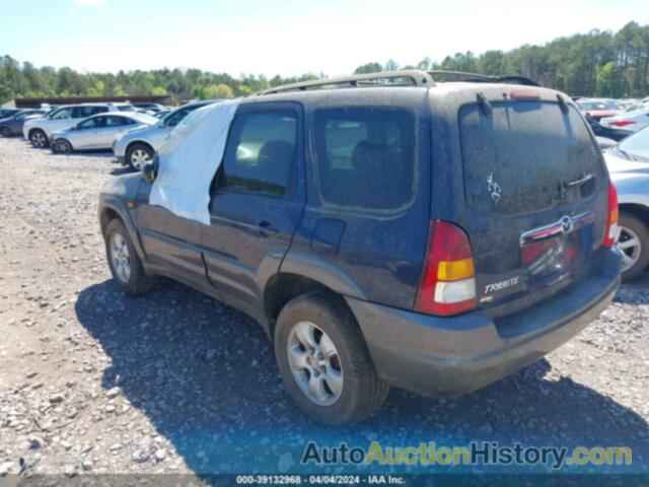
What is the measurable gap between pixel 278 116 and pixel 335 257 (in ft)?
3.54

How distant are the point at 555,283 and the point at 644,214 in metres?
2.62

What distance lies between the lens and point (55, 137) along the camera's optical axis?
17.8 meters

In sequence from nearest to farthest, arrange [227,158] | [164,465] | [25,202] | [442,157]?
[442,157] < [164,465] < [227,158] < [25,202]

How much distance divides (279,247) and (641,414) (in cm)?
238

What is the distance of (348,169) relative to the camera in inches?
101

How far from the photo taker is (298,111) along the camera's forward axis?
2.88 metres

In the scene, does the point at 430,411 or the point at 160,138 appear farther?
the point at 160,138

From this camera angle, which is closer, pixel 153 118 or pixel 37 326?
pixel 37 326

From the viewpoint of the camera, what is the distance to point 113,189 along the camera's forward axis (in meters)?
4.61

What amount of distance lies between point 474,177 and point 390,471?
5.23 feet

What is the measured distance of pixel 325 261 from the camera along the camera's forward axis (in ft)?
8.39

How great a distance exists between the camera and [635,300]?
14.3 feet

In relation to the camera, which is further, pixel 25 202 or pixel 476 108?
pixel 25 202

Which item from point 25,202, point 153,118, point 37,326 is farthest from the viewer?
point 153,118

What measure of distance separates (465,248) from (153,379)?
7.95ft

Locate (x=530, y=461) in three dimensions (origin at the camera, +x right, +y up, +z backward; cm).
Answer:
(111, -117, -260)

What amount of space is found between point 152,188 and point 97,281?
6.01 feet

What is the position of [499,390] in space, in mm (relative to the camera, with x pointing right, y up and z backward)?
(1141, -956, -3168)

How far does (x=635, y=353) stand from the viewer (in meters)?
3.56

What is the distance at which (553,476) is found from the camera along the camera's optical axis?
8.19 ft

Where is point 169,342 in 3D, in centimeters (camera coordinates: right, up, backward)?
(-125, -80, -394)

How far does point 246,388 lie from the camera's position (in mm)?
3293
